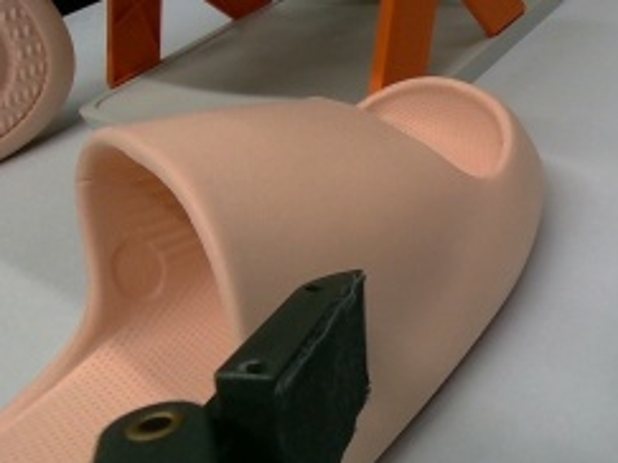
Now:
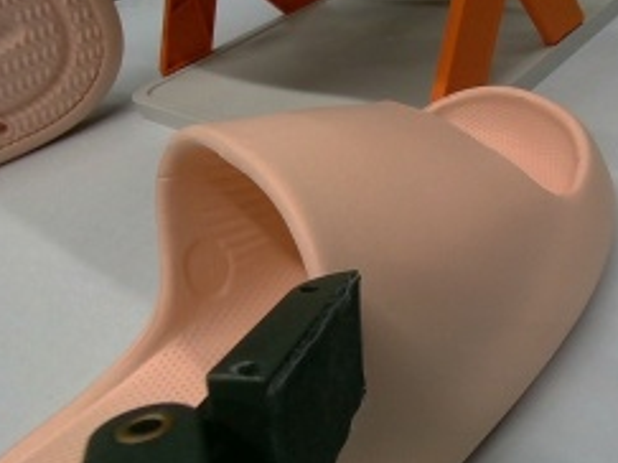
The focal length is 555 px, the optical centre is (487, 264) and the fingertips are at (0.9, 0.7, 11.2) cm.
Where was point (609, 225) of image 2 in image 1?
[536, 204]
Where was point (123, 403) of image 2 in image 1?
[54, 406]
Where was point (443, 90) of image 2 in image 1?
[379, 85]
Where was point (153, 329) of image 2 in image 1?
[83, 333]
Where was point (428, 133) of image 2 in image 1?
[347, 124]
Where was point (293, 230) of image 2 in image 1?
[198, 227]
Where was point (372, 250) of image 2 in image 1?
[278, 238]
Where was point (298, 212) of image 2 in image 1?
[202, 209]
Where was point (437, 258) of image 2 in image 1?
[348, 243]
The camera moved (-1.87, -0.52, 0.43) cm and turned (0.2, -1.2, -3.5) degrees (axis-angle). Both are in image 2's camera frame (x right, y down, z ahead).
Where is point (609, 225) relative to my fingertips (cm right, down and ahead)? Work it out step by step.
In image 1: (536, 204)
Lens distortion: small
Corrected for the turn = (536, 204) rotated by (-0.2, 1.2, 3.5) degrees = (551, 209)
Shift in x = 551 − 609 = -58 px
Pixels from centre = 551 − 487 = 64 px
Depth = (focal length × move right − pixels from centre × move ahead) / shift = (555 × (-1.87) − 64 × 0.43) / (-58) = (-1037.85 − 27.52) / (-58) = -1065.37 / (-58) = 18.4 cm
Right of the camera = (x − centre x) × depth / focal length = (609 − 487) × 18.4 / 555 = 4.0 cm
Down from the camera = (y − centre y) × depth / focal length = (225 − 264) × 18.4 / 555 = -1.3 cm
From the fingertips = (right, down, depth) − fingertips = (4.0, -1.3, 18.4) − (0.9, 0.7, 11.2) = (3.1, -2.0, 7.2) cm
Between the fingers? no
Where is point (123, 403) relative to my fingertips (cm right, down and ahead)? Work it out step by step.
In image 1: (54, 406)
Lens distortion: small
Corrected for the turn = (54, 406) rotated by (-0.2, 1.2, 3.5) degrees = (64, 380)
Shift in x = 64 − 123 = -59 px
Pixels from centre = 64 − 487 = -423 px
Depth = (focal length × move right − pixels from centre × move ahead) / shift = (555 × (-1.87) − (-423) × 0.43) / (-59) = (-1037.85 − (-181.89)) / (-59) = -855.96 / (-59) = 14.5 cm
Right of the camera = (x − centre x) × depth / focal length = (123 − 487) × 14.5 / 555 = -9.5 cm
Down from the camera = (y − centre y) × depth / focal length = (403 − 264) × 14.5 / 555 = 3.6 cm
From the fingertips = (right, down, depth) − fingertips = (-9.5, 3.6, 14.5) − (0.9, 0.7, 11.2) = (-10.4, 2.9, 3.3) cm
Between the fingers? no
